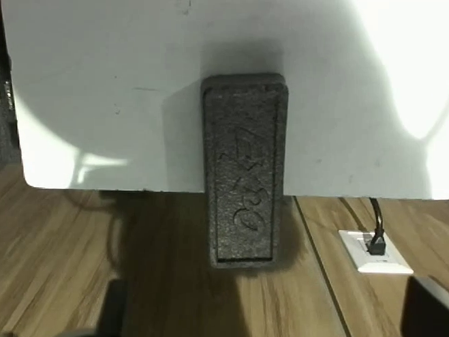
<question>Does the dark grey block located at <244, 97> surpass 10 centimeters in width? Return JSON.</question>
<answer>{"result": false}</answer>
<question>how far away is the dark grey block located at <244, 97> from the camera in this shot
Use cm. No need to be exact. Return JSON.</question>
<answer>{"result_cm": 29}</answer>
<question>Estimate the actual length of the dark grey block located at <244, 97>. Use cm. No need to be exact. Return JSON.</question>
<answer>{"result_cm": 12}</answer>
